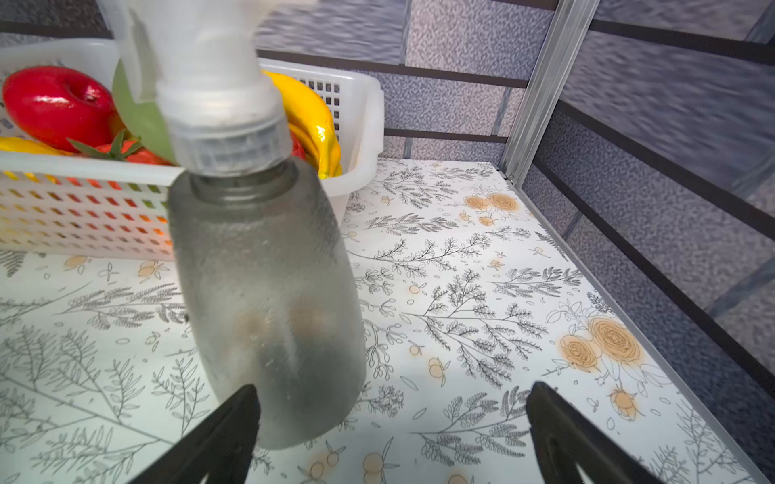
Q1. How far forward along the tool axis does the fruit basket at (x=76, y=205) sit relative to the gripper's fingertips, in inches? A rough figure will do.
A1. 4 in

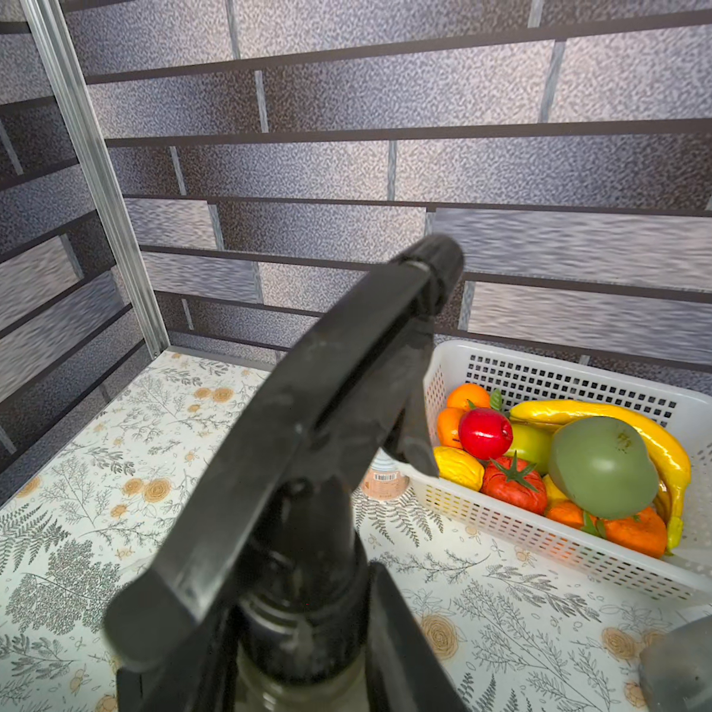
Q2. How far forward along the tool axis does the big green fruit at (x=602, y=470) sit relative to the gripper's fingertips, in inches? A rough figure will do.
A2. 10 in

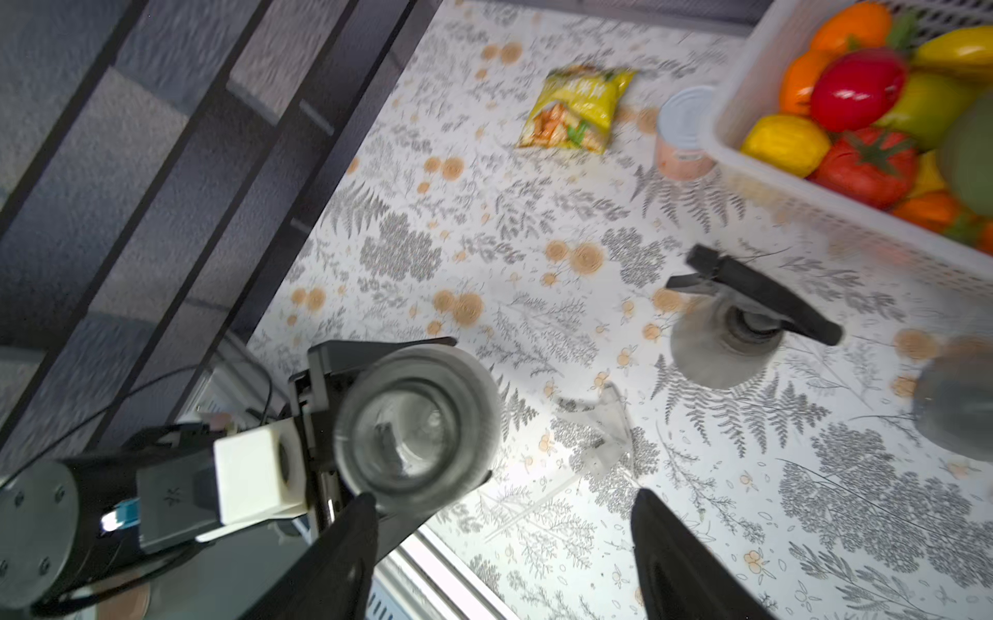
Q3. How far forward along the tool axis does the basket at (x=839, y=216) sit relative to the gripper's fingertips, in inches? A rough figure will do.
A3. 9 in

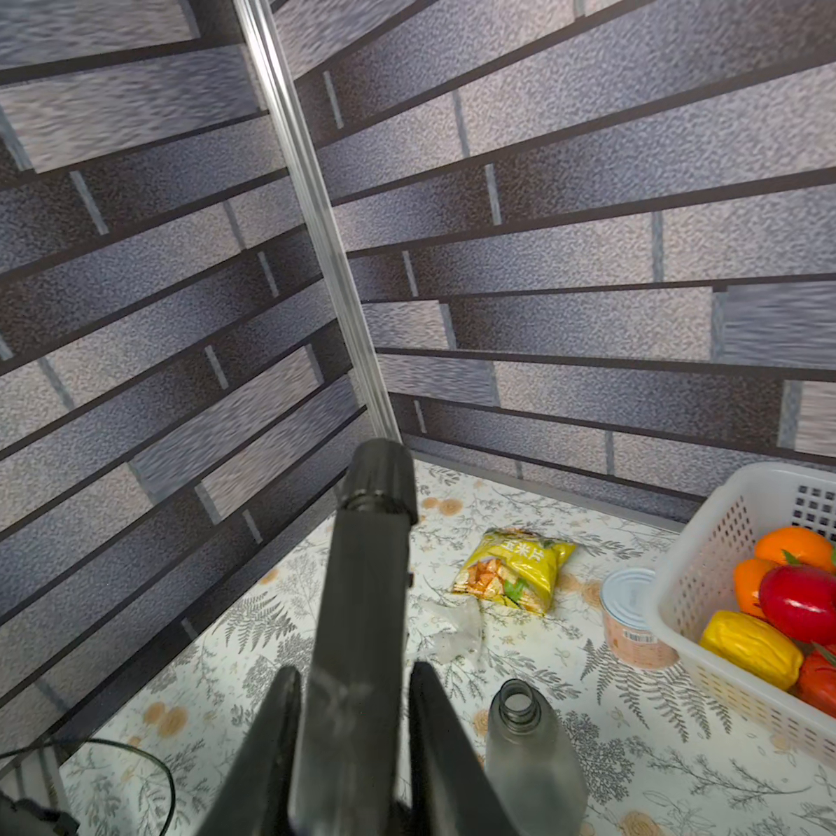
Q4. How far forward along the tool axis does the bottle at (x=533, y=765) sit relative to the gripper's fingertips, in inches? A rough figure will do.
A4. 6 in

